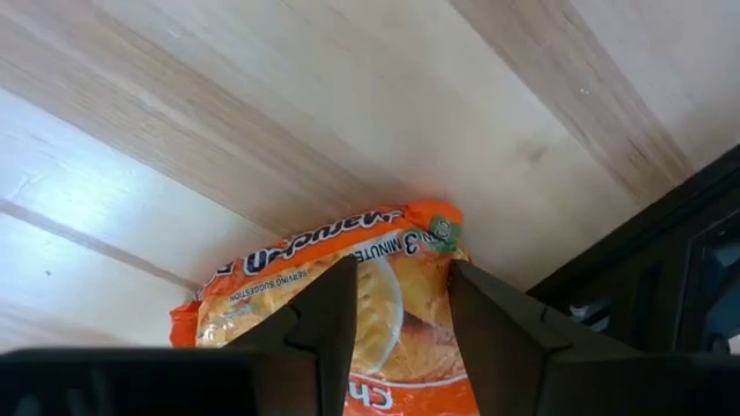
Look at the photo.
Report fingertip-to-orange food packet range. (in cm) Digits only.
3
